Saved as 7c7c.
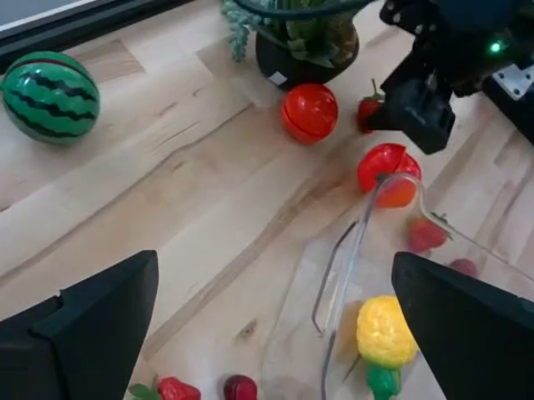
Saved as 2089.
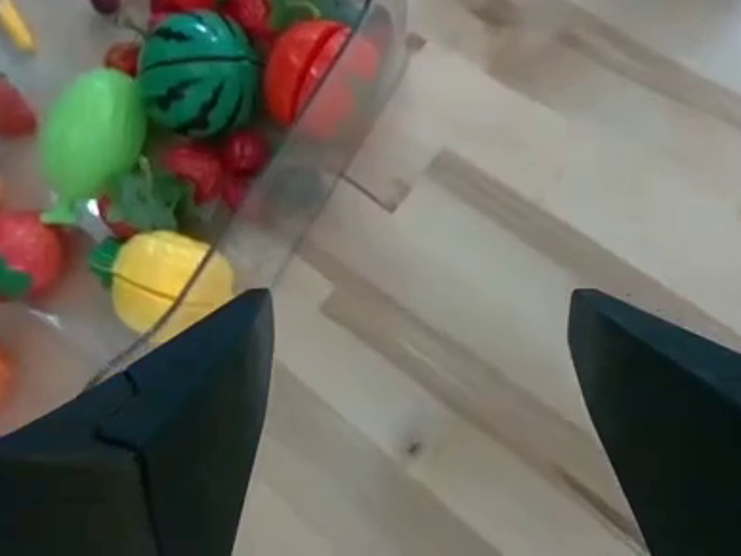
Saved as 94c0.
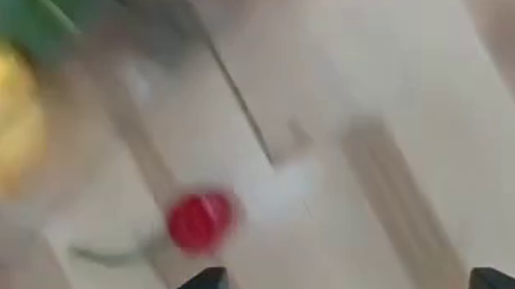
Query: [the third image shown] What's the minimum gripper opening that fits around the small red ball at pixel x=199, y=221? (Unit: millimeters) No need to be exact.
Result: Looks like 23 millimetres.
